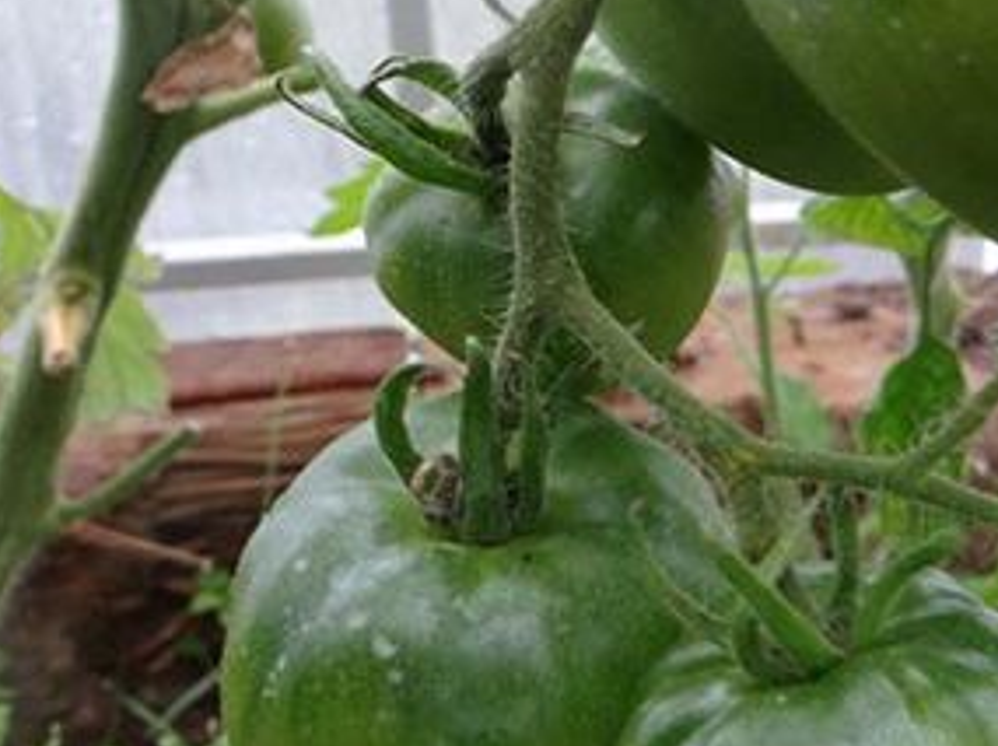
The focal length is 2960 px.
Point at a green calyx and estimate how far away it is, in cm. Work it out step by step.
Pixel: (477, 457)
Endpoints: (390, 376), (537, 520)
Size in pixels = √((537 − 390)² + (520 − 376)²) = 206 px
True size ≈ 2.8 cm
Depth = focal length × true size ÷ size in pixels = 2960 × 2.8 ÷ 206 = 40.2 cm
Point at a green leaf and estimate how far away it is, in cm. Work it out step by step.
Pixel: (877, 222)
Endpoints: (807, 215), (940, 225)
Size in pixels = √((940 − 807)² + (225 − 215)²) = 133 px
True size ≈ 3.0 cm
Depth = focal length × true size ÷ size in pixels = 2960 × 3.0 ÷ 133 = 66.8 cm
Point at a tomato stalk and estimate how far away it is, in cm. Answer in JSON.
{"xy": [572, 26], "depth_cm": 37.6}
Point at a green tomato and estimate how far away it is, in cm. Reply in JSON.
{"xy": [453, 667], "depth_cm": 40.5}
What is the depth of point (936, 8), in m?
0.306
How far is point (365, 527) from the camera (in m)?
0.419
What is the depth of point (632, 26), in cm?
40.8
